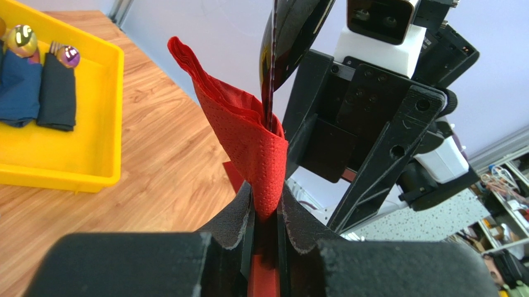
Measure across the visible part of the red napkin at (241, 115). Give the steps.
Physical span ≈ 2.4 cm
Edge pixels: (214, 130), (261, 105)
Span in pixels = √((261 - 214)² + (130 - 105)²) = 53 px
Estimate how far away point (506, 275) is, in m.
3.224
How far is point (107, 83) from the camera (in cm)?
60.2
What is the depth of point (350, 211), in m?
0.171
